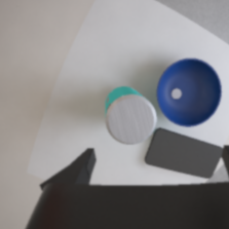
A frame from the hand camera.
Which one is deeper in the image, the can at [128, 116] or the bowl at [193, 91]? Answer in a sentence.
My answer is the bowl.
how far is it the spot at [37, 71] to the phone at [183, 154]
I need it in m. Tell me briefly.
0.316 m or so.
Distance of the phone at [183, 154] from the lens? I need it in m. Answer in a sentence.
Its depth is about 0.416 m.
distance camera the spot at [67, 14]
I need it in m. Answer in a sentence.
The depth is 0.360 m.
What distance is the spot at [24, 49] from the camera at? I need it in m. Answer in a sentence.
The camera is 0.369 m from the spot at [24, 49].
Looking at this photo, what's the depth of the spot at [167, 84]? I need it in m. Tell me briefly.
0.388 m.
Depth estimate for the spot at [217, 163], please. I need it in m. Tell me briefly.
0.426 m, roughly.
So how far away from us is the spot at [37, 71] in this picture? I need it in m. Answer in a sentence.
I'd estimate 0.379 m.
